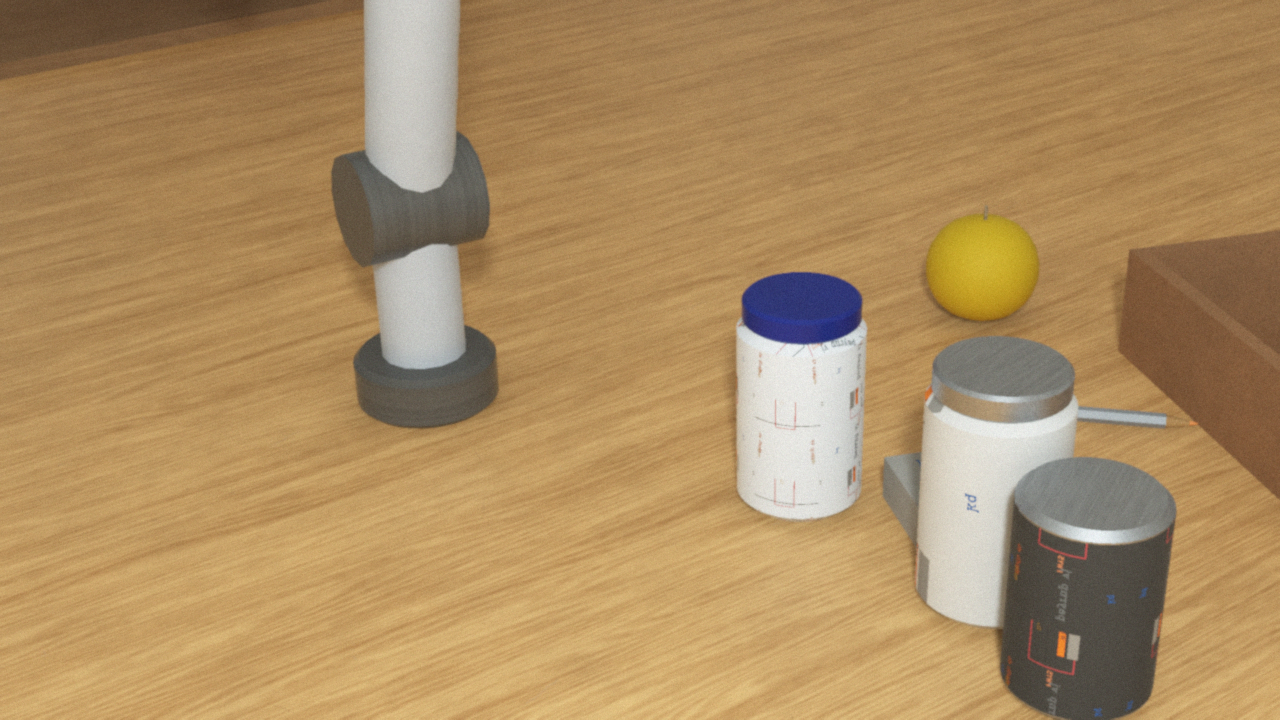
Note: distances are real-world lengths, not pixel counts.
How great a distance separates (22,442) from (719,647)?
0.494 m

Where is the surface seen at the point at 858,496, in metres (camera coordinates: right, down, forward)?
(0.127, 0.079, 1.013)

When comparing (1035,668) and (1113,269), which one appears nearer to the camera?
(1035,668)

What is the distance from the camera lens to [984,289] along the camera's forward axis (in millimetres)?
1188

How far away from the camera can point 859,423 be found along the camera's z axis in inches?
38.92

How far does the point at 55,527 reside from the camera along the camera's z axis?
1020 millimetres

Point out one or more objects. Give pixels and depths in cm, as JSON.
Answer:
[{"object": "jar", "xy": [800, 395], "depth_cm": 95.8}]

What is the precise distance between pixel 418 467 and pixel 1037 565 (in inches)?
16.34

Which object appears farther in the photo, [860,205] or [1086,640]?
[860,205]

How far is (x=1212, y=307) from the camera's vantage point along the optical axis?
3.501ft

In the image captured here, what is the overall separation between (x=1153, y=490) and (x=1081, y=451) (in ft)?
0.822

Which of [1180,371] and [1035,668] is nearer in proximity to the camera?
[1035,668]

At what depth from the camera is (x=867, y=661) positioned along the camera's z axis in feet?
2.904

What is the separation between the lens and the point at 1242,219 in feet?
4.517

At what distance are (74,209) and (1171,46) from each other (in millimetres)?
1084

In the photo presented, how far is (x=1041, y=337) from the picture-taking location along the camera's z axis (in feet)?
3.948

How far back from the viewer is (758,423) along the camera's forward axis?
0.978 m

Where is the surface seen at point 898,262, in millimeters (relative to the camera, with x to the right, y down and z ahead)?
(196, -74, 1322)
